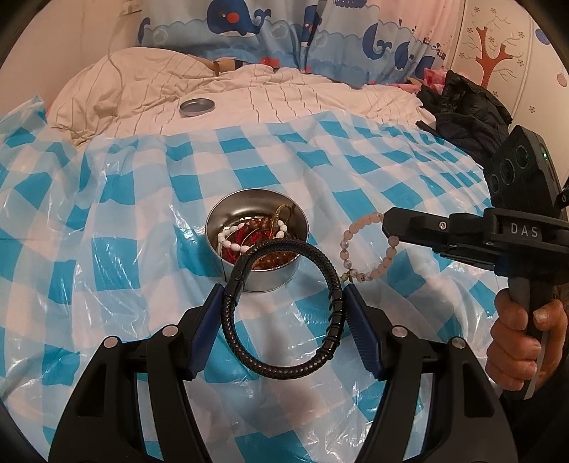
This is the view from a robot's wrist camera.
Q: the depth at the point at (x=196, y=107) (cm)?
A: Approx. 50.5 centimetres
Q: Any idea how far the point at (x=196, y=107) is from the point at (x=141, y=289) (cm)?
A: Approx. 52.5 centimetres
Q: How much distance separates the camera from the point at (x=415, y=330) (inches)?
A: Approx. 6.8 inches
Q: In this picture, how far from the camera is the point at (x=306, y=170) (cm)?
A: Approx. 32.0 centimetres
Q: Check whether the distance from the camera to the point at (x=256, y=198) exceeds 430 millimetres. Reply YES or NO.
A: NO
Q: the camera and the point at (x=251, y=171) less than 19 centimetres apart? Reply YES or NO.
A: NO
